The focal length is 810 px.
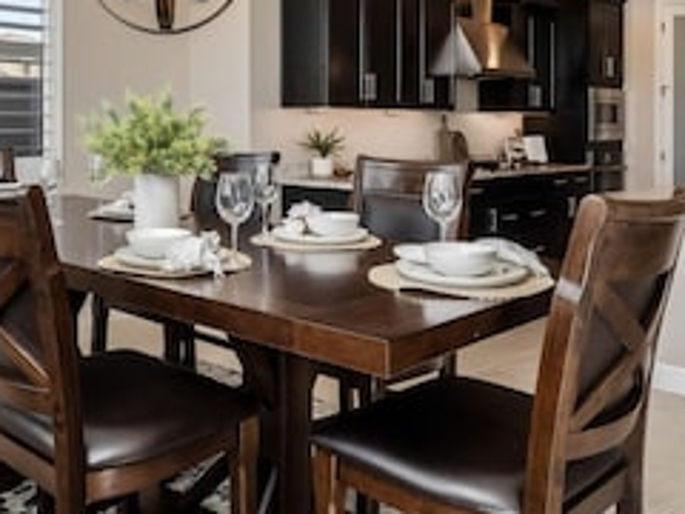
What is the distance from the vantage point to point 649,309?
1.66m

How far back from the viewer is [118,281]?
69.0 inches

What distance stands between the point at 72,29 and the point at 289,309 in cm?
349

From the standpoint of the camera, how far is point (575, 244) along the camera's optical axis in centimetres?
141

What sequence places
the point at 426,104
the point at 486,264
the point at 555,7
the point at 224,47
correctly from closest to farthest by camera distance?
the point at 486,264 → the point at 224,47 → the point at 426,104 → the point at 555,7

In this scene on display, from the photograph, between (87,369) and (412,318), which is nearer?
(412,318)

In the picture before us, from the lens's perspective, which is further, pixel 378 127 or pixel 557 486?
pixel 378 127

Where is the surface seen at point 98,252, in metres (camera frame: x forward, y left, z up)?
(2.05, 0.63, 0.02)

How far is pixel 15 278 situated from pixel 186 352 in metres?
1.57

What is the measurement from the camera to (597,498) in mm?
1670

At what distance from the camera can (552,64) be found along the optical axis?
278 inches

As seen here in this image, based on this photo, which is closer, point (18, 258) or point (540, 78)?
point (18, 258)

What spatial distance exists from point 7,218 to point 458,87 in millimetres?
5607

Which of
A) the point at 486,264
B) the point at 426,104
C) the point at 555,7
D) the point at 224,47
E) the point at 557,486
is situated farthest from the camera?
the point at 555,7

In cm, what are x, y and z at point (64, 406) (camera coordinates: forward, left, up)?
(156, 53, -28)

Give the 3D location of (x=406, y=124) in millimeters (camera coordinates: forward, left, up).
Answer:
(6214, -467, 1034)

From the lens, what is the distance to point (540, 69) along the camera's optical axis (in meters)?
7.09

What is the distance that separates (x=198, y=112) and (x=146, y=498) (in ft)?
3.51

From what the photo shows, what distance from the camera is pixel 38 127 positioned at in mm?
4354

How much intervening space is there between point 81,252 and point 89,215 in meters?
0.77

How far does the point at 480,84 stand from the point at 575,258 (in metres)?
5.68

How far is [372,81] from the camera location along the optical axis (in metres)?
5.25

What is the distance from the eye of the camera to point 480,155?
701 cm
